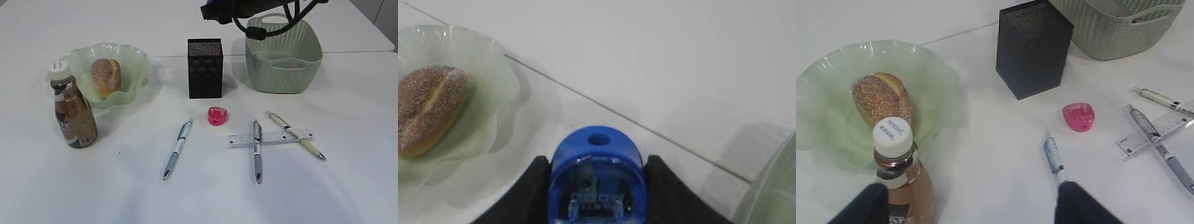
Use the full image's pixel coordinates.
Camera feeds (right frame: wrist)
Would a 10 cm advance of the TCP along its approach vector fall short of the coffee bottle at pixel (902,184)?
Yes
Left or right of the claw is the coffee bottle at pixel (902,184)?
Left
